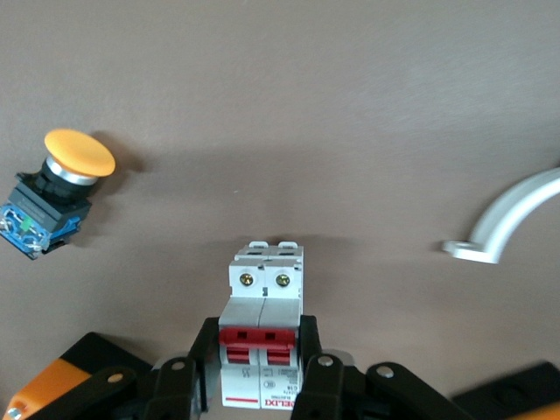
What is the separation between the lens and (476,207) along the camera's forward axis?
0.206 metres

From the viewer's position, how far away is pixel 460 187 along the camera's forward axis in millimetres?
204

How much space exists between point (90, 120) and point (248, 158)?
106mm

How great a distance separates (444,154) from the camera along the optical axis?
201 mm

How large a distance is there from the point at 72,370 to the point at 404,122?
25.9cm

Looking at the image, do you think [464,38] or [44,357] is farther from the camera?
[44,357]

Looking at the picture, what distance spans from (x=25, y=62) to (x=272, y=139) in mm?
164

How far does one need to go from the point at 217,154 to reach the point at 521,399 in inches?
9.57

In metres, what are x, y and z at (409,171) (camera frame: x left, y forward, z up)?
(-0.077, 0.205, 0.024)

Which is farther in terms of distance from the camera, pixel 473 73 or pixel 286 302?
pixel 473 73

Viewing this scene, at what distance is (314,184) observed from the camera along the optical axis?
212mm

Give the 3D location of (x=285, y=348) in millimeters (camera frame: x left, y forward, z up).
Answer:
(-1, 140, -57)

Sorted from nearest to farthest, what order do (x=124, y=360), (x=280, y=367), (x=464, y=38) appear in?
(x=280, y=367)
(x=464, y=38)
(x=124, y=360)

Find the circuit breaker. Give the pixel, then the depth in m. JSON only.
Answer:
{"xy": [262, 328], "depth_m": 0.144}

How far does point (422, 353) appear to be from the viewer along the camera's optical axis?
0.231 meters

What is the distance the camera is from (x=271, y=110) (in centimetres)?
20.5

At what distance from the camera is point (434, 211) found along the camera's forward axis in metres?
0.209

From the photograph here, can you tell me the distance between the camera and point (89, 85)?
212 millimetres
